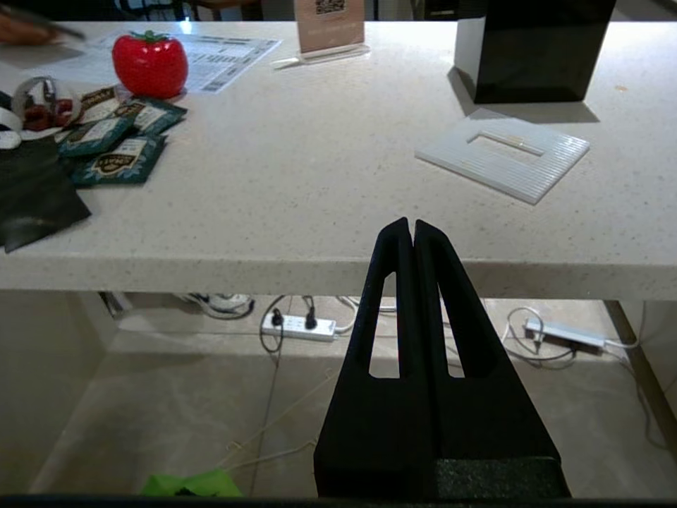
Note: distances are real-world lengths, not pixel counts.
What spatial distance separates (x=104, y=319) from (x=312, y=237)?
1.115 m

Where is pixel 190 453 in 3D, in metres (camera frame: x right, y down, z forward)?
(-0.335, 0.459, 1.083)

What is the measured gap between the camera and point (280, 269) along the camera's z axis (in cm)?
36.9

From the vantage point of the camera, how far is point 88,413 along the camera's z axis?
1180 mm

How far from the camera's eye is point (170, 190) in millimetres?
447

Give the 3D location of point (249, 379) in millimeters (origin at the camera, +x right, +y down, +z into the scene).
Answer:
(-224, 323, 1206)

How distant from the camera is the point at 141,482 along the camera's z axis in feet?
3.435

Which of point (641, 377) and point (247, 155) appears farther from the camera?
point (641, 377)

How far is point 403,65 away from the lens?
0.648 meters

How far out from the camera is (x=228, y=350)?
127.6 cm

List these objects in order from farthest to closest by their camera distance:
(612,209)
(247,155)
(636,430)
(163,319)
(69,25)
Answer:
(163,319) → (636,430) → (69,25) → (247,155) → (612,209)

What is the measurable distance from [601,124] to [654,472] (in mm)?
860

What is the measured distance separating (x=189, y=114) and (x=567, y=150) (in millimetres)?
430

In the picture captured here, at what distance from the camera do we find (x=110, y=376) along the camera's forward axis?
1.249m

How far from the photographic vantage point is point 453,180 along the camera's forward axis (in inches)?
16.89

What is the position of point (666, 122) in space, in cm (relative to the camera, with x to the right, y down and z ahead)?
(37.1, -14.9, 49.4)

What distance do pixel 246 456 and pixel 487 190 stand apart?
0.899 meters

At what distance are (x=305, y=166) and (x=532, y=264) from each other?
0.235 metres

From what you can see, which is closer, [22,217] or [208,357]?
[22,217]

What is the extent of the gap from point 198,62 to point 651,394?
3.913ft

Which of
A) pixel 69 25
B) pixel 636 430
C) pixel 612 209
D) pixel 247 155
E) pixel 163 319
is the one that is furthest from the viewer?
pixel 163 319

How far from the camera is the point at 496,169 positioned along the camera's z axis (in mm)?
433

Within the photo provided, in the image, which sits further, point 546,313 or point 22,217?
point 546,313
